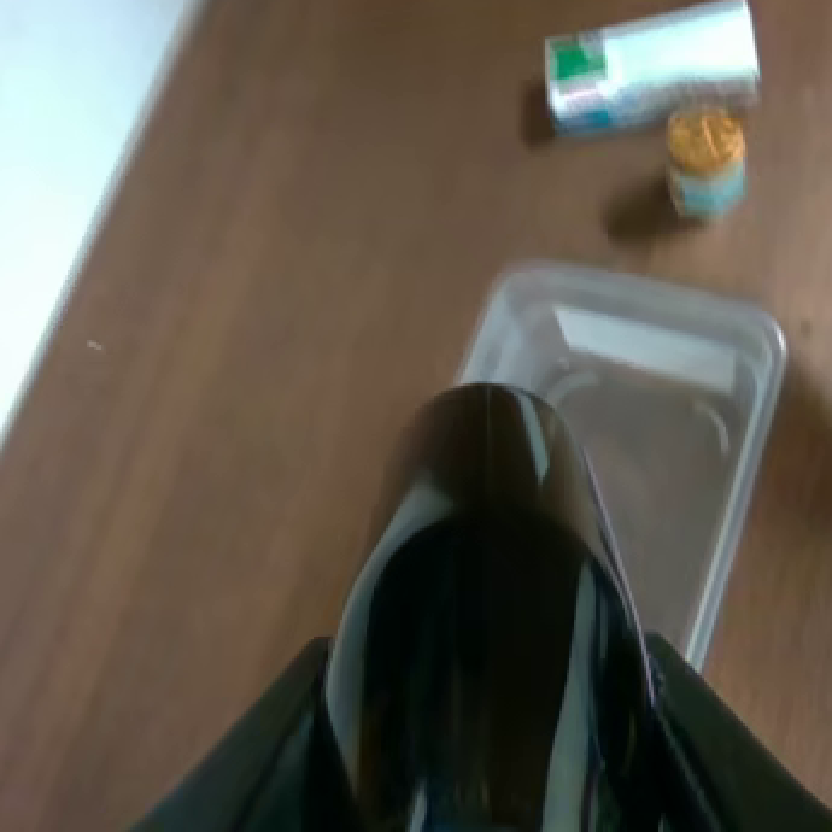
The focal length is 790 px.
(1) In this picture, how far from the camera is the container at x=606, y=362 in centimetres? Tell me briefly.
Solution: 44.9 cm from the camera.
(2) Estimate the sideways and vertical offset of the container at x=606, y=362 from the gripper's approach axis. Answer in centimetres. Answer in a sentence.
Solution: You'd move 6.3 cm to the right and 10.6 cm down.
